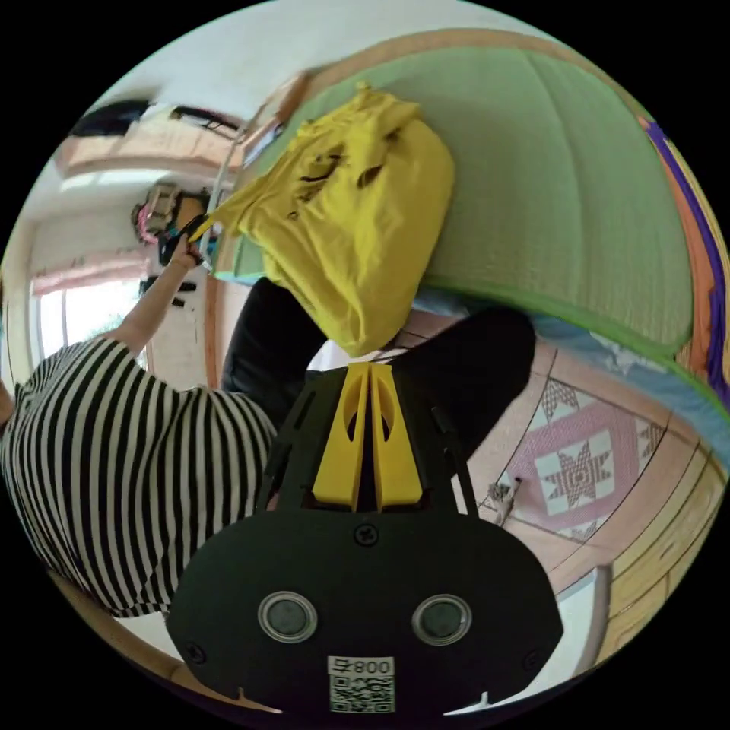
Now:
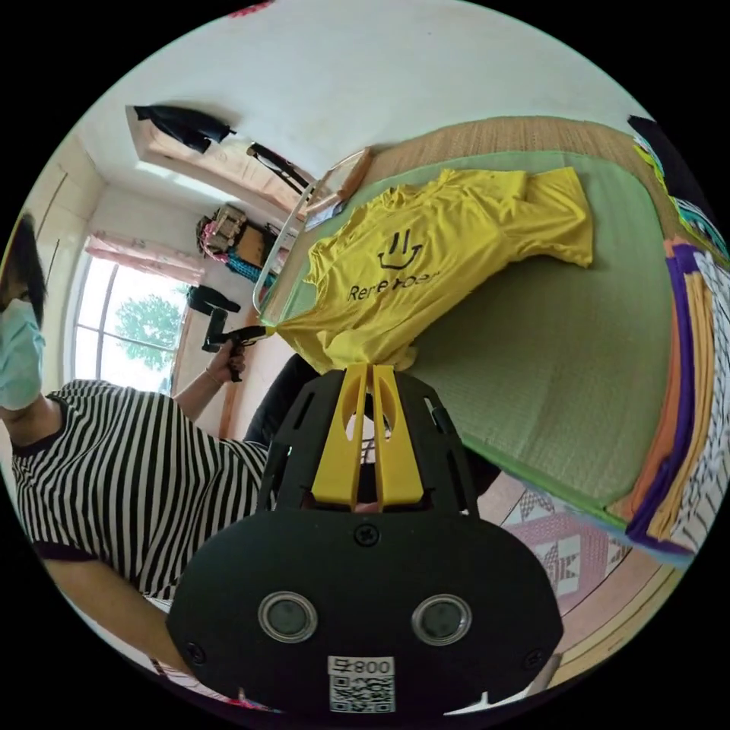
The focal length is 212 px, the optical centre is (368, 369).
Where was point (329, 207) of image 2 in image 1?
[268, 133]
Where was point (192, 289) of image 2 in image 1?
[141, 284]
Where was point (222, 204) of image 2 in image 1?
[152, 185]
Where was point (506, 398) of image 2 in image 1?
[538, 233]
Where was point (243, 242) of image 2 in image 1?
[182, 215]
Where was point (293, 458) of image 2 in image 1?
on the gripper
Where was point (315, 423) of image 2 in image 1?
on the gripper
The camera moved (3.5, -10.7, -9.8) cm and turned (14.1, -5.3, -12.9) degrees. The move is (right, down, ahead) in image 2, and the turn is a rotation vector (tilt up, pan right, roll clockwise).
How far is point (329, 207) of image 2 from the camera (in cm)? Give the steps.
Same point in image 1: (268, 133)
Lens distortion: too large to triangulate
Depth by eye ≈ 77.0 cm
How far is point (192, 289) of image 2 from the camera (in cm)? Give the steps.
Same point in image 1: (141, 284)
Lens distortion: too large to triangulate
Depth by eye ≈ 219.0 cm
